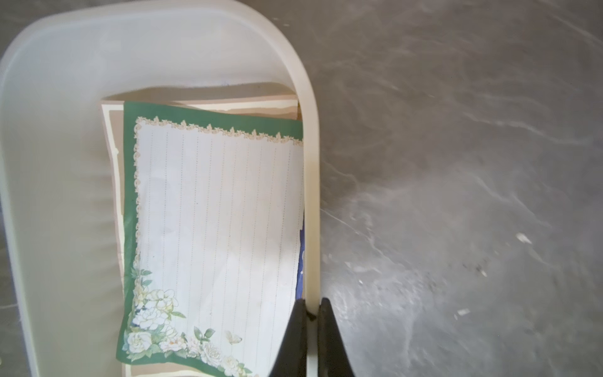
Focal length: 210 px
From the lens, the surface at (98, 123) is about 15.8 cm away.
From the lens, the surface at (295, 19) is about 16.0 cm away.
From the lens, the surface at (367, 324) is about 17.2 cm away.
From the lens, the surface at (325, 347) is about 6.7 cm away.
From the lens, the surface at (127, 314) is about 16.6 cm away.
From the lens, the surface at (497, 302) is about 16.3 cm away.
